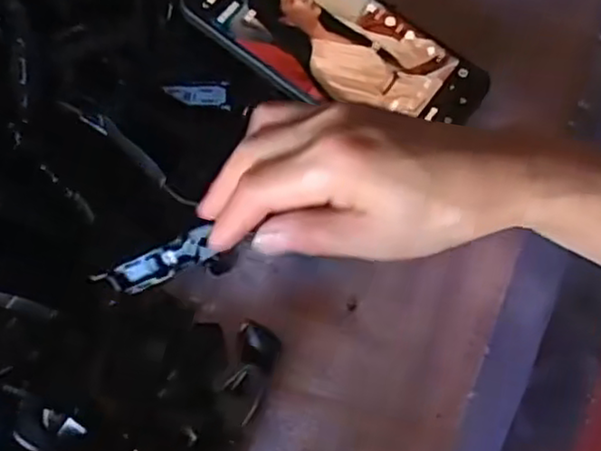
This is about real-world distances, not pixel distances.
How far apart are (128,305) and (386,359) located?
0.415 feet

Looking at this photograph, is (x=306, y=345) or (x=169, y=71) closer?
(x=306, y=345)

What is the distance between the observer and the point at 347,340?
0.331 m

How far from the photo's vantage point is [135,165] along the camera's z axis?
35.2 cm

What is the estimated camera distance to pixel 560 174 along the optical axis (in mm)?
279

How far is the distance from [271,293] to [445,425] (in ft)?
0.336

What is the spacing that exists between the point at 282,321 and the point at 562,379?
178 mm

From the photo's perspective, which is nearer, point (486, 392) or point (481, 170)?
point (481, 170)

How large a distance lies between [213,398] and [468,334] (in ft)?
0.405

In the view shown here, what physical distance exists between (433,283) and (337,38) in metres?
0.144

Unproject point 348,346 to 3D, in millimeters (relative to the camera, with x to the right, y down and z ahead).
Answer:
(23, 57, 330)

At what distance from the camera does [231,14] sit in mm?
376

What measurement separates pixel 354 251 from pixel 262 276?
6.9cm

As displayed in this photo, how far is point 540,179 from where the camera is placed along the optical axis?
10.85 inches

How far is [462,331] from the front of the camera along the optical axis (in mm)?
331

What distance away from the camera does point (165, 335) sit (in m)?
0.336

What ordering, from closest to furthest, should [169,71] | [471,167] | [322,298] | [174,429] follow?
[471,167]
[174,429]
[322,298]
[169,71]

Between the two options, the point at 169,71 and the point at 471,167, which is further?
the point at 169,71

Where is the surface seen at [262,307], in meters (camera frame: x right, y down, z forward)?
(-0.018, 0.040, 0.340)

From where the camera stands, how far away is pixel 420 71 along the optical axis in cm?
37.9

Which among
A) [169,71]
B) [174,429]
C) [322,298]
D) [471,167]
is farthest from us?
[169,71]

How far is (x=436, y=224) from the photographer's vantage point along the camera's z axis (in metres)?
0.274

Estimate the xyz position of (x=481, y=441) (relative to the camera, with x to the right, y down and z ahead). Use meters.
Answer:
(0.081, 0.097, 0.313)
